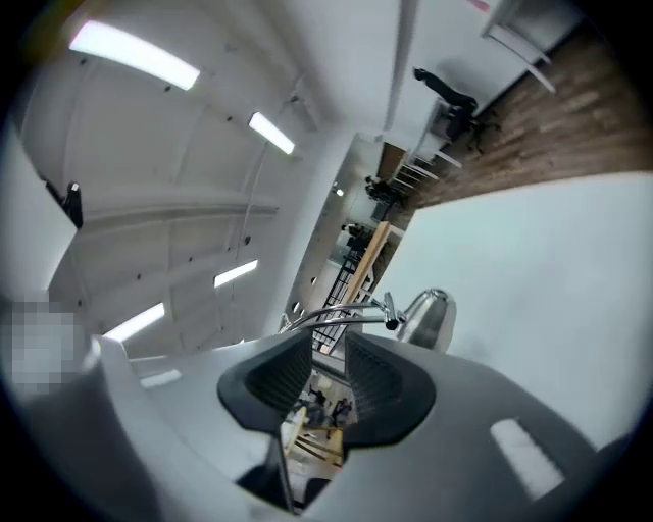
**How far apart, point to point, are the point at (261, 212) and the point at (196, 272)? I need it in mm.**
Approx. 2025 millimetres

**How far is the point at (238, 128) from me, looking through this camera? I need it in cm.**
Approx. 181.4 centimetres

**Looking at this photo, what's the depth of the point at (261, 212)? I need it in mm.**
Approx. 3528 millimetres

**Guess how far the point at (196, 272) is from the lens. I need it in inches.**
Approx. 100.6 inches

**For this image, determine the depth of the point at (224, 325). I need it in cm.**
Approx. 427.2 centimetres

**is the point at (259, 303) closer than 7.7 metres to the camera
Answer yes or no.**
Yes

